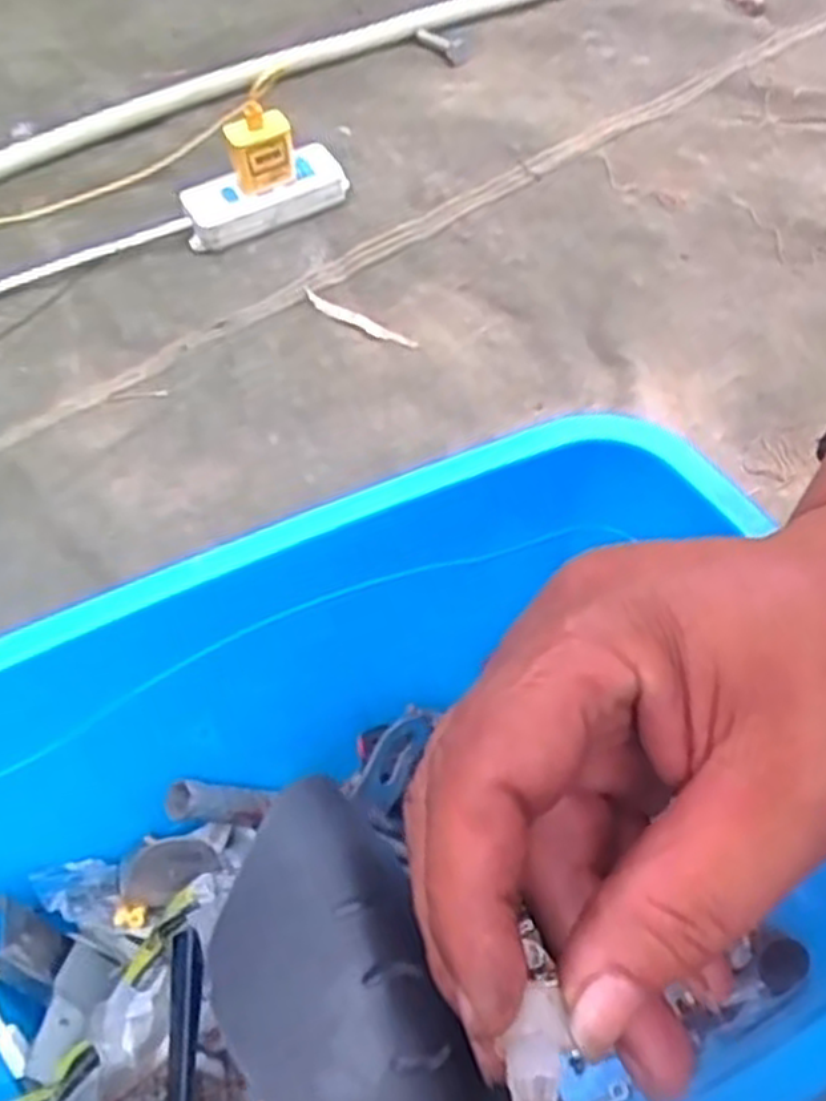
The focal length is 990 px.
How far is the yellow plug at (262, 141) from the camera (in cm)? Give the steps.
Endpoints: (256, 100), (256, 195)
Actual span: about 8.0 cm
Apparent span = 195 - 100 = 95 px
Depth = focal length * actual span / apparent span = 990 * 8.0 / 95 = 83.4 cm
